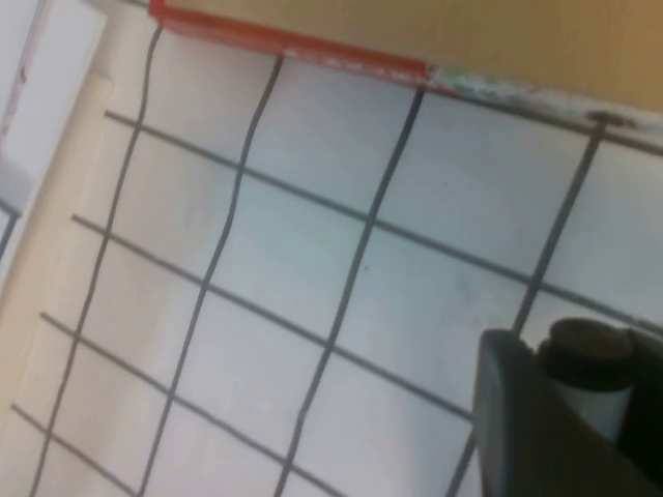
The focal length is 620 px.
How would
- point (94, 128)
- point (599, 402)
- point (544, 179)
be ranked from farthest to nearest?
point (94, 128)
point (544, 179)
point (599, 402)

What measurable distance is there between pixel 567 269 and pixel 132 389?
0.507ft

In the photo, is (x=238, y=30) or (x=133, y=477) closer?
(x=238, y=30)

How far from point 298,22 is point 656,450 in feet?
0.449

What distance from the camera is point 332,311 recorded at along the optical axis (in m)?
0.193

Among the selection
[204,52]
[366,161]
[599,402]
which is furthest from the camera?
[204,52]

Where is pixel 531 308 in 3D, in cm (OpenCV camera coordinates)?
(5.5, 1.4, 16.7)

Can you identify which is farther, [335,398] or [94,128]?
[94,128]

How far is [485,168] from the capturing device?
0.568 ft

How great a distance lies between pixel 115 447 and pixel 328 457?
0.088m

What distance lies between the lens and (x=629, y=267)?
6.18 inches

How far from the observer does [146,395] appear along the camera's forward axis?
0.225 metres

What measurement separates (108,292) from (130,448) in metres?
0.058

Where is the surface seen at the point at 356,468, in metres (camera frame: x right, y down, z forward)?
(0.010, 0.064, 0.188)

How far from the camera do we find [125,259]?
230 mm

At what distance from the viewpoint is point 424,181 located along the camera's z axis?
180mm

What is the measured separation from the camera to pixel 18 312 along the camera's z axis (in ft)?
0.790

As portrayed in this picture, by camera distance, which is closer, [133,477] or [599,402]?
[599,402]

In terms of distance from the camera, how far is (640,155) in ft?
0.507

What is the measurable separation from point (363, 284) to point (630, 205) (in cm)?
7.5

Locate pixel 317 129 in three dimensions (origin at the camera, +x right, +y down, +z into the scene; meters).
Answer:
(-0.002, -0.039, 0.196)

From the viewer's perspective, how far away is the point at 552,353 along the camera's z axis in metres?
0.102

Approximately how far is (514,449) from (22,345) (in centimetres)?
22.3
